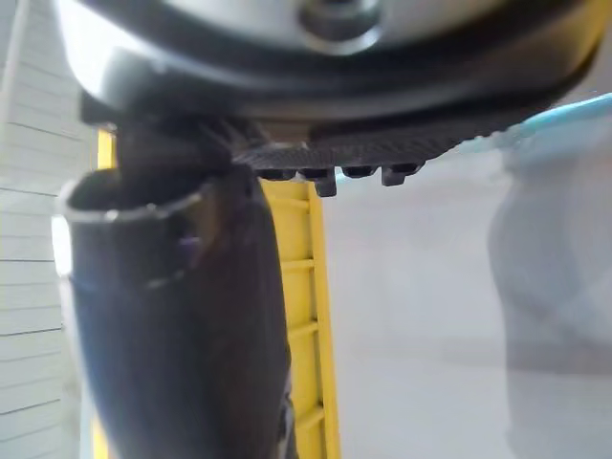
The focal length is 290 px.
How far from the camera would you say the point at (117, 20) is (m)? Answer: 0.037 m
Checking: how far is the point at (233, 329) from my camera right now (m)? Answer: 0.043 m
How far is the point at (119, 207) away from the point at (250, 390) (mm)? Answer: 32 mm
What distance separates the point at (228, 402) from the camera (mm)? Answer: 42 mm
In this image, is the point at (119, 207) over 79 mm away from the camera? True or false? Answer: false
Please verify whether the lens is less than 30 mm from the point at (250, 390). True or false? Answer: false
